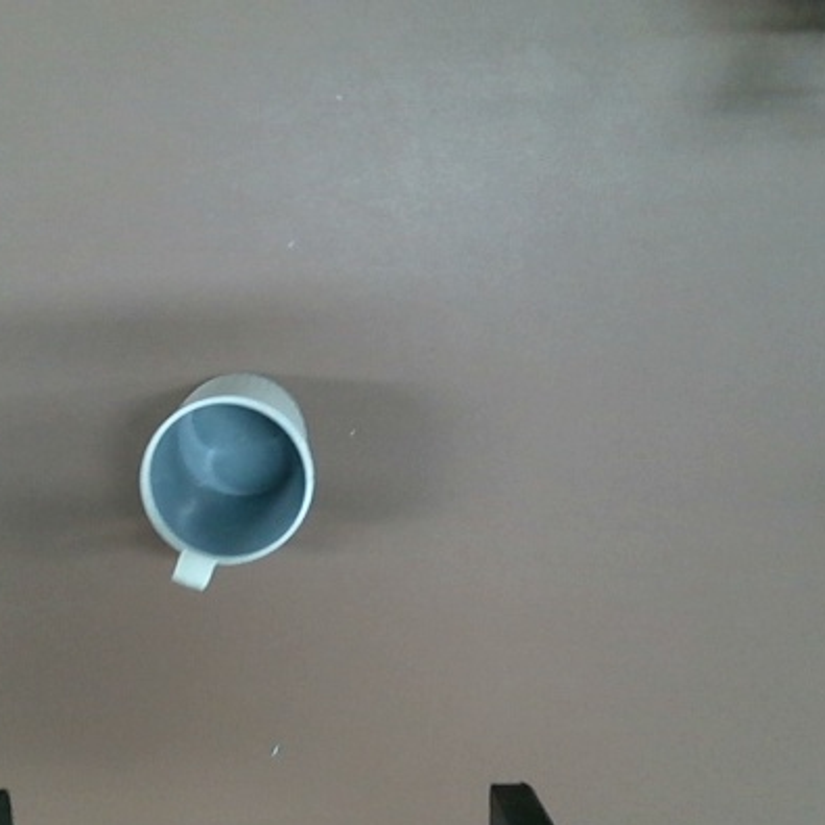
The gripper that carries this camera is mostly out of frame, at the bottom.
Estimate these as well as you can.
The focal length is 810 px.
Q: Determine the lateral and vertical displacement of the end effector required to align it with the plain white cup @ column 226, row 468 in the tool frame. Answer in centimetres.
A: left: 3.4, up: 4.4
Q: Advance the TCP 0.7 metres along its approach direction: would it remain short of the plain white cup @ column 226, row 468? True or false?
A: False.
